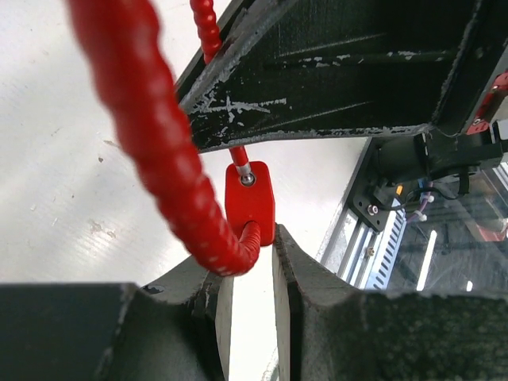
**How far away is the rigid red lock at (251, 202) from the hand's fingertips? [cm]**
2.9

